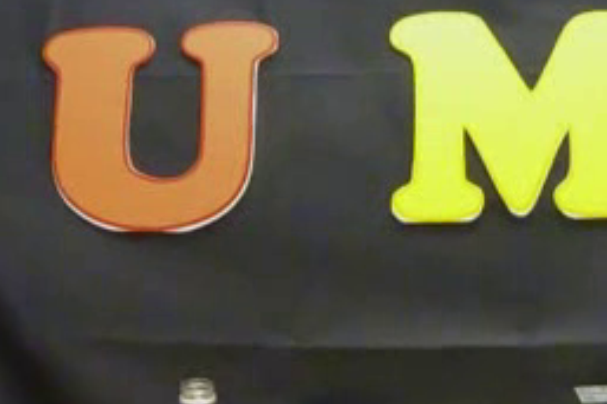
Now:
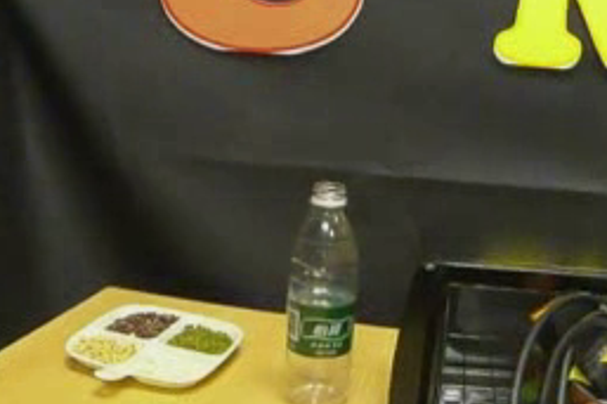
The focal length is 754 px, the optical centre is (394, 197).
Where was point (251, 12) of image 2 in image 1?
[143, 191]
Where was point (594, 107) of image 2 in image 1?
[504, 256]
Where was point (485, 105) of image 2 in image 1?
[389, 265]
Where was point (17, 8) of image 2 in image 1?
out of view
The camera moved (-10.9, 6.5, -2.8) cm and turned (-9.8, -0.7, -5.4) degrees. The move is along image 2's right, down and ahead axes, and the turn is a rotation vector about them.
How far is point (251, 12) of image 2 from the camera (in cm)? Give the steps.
In image 1: (143, 191)
Lens distortion: too large to triangulate
Depth ≈ 92.1 cm
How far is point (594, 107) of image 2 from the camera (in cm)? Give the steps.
In image 1: (504, 256)
Lens distortion: too large to triangulate
Depth ≈ 91.4 cm
